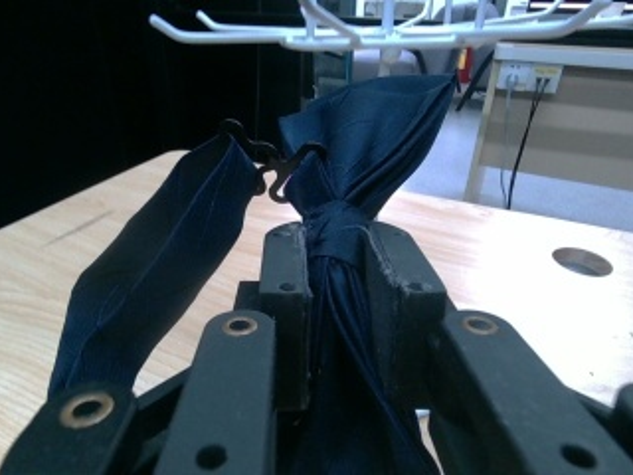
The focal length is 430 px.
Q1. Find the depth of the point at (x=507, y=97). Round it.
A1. 137cm

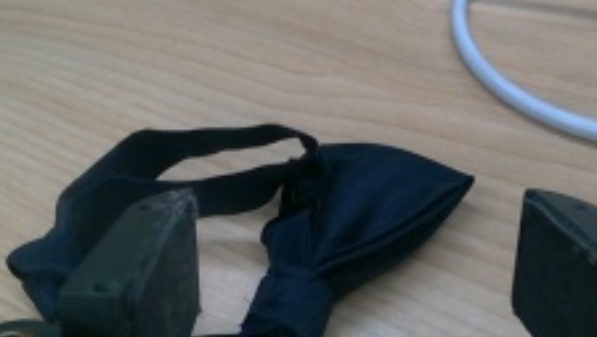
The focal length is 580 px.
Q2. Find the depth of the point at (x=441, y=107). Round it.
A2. 18cm

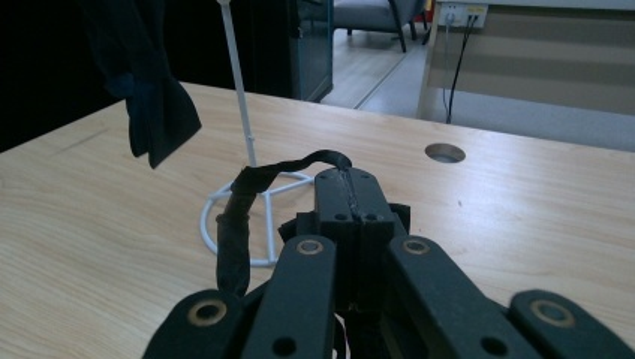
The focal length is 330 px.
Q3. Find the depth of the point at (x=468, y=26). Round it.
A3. 127cm

